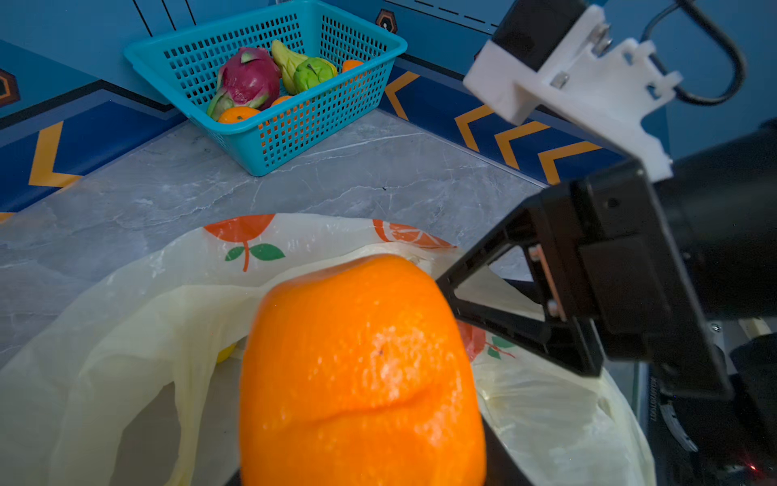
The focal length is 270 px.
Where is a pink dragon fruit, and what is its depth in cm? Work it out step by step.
Pixel: (249, 75)
Endpoints: (216, 86), (280, 71)
Span in the image = √((280 − 216)² + (86 − 71)²) = 66 px
Real span ≈ 10.4 cm
Depth = focal length × real span / span in the image = 270 × 10.4 / 66 = 42.5 cm
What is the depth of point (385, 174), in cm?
43.5
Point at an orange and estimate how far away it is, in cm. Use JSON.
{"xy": [360, 400], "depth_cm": 5.7}
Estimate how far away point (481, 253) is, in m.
0.131
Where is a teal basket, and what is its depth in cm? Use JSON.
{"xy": [179, 59], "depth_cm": 42.6}
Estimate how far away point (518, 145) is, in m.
0.505
